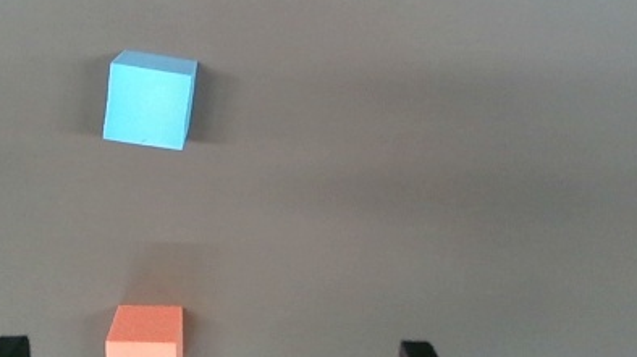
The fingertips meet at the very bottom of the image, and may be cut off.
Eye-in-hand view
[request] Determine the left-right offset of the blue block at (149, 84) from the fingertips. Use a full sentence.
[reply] The off-center distance of the blue block at (149, 84) from the gripper centerline is 7.1 cm left.
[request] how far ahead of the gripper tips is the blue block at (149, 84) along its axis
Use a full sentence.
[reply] Counting only the direction the gripper points, the blue block at (149, 84) is ahead of the jaw tips by 31.4 cm.
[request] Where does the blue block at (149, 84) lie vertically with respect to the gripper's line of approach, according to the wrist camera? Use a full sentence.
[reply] Looking through the wrist camera, the vertical separation between the gripper's forward line and the blue block at (149, 84) is 5.5 cm up.
